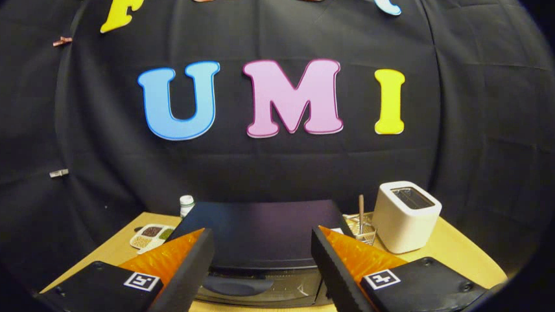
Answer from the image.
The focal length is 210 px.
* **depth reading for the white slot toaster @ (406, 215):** 17.0 inches
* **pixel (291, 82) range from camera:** 25.8 inches
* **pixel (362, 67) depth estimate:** 26.1 inches
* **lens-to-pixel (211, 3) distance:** 21.2 inches
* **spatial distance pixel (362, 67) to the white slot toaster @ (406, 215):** 23.4 inches
